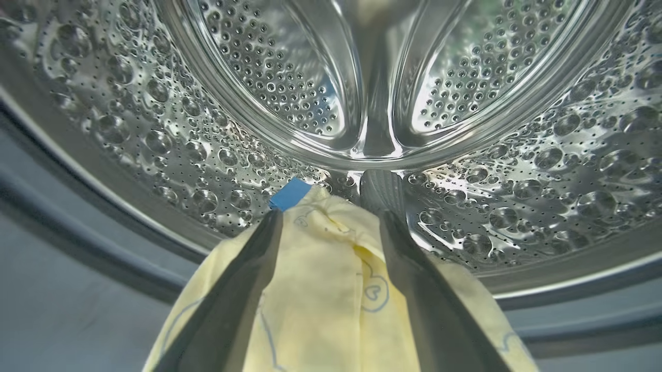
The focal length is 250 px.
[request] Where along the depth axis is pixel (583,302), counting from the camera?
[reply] about 11.2 cm
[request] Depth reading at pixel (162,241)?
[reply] about 15.4 cm
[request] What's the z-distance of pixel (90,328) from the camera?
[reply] about 10.1 cm
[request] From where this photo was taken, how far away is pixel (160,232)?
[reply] about 15.6 cm
